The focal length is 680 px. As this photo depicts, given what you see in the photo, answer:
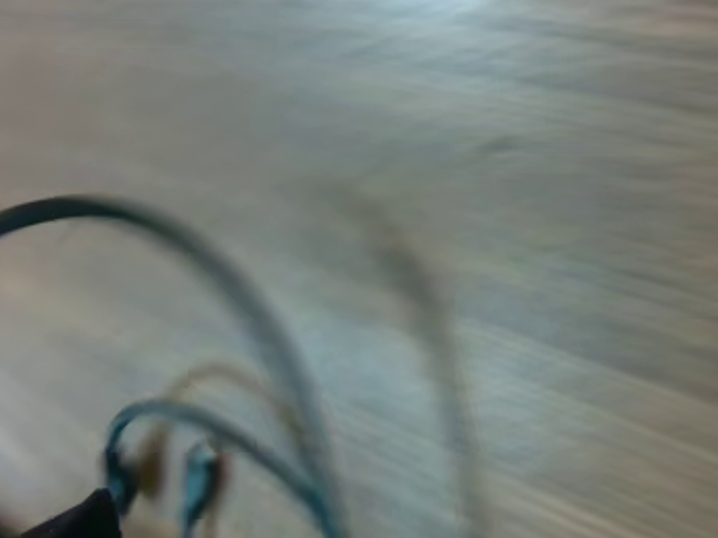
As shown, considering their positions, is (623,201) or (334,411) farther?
(334,411)

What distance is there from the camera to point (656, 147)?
0.140 meters

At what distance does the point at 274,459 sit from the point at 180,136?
0.124m

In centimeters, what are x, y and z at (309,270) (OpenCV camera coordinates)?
(-1.5, 0.0, 21.9)

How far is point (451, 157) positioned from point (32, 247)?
0.757 ft

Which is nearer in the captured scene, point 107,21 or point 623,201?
point 623,201

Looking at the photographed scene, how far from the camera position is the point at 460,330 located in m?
0.189

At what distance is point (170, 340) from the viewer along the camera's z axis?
0.928ft

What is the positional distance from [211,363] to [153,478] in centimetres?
9.7

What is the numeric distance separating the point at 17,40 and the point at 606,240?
24.0cm

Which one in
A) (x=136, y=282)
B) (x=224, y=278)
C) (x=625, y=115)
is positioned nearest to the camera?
(x=625, y=115)

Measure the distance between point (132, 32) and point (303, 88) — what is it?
75mm

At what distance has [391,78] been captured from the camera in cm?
17.8

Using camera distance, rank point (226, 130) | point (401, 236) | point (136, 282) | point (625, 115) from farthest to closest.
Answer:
1. point (136, 282)
2. point (226, 130)
3. point (401, 236)
4. point (625, 115)

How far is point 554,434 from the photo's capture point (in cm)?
18.0

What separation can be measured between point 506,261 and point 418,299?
32 mm

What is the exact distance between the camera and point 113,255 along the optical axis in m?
0.287

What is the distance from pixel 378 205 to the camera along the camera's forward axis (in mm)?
193

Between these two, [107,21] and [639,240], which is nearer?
[639,240]

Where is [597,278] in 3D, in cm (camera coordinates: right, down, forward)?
(5.8, 0.2, 15.8)

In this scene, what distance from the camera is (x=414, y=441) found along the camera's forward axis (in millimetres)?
215

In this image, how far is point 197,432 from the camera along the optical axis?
293 millimetres

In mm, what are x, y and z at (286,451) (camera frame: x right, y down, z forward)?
(-26, 69, 258)
